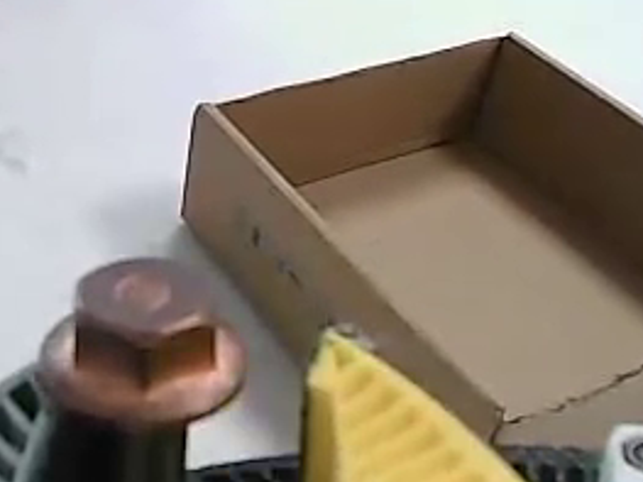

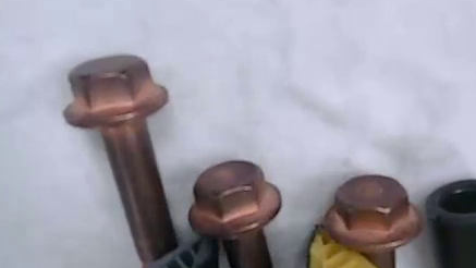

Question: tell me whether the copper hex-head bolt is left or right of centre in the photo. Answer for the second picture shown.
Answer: Right.

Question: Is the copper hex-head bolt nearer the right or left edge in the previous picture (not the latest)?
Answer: Left.

